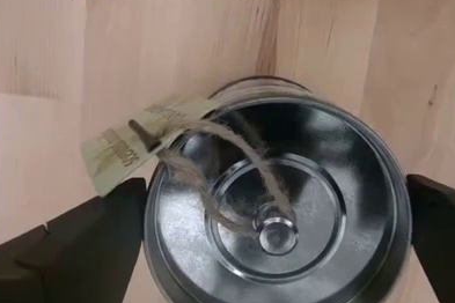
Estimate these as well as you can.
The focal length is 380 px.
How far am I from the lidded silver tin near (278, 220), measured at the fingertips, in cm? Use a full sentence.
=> The gap from the gripper tips to the lidded silver tin near (278, 220) is around 1.0 centimetres.
